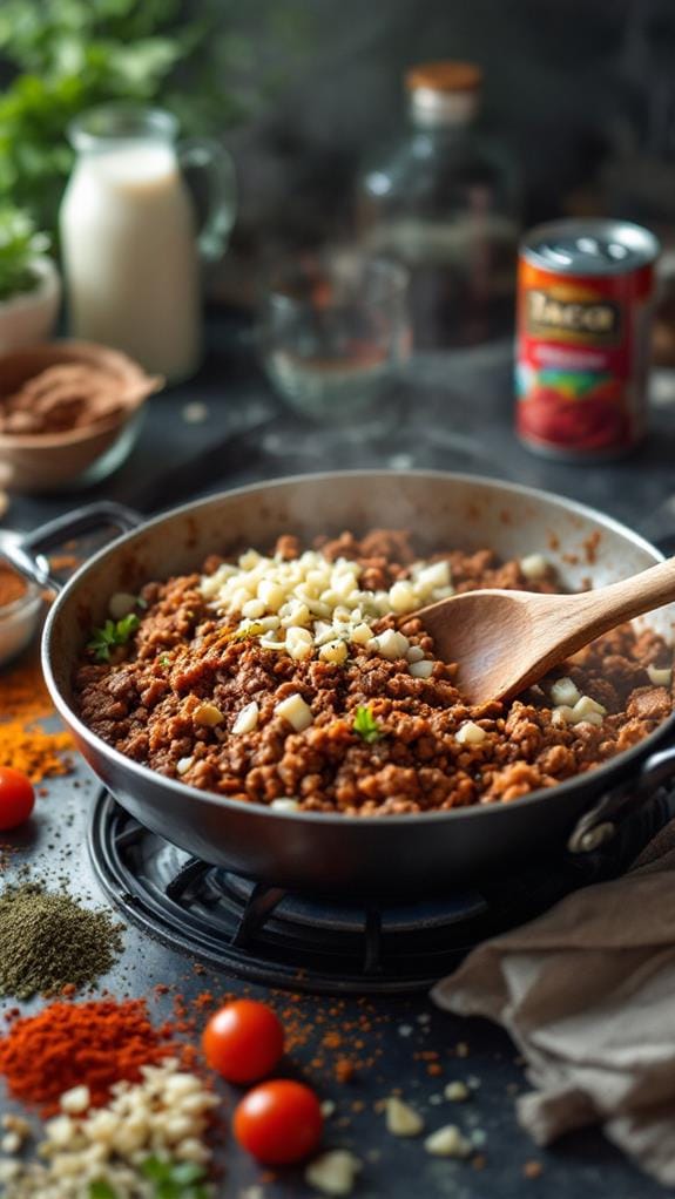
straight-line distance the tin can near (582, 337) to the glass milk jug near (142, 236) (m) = 0.25
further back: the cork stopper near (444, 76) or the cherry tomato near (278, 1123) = cork stopper
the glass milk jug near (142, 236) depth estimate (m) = 1.17
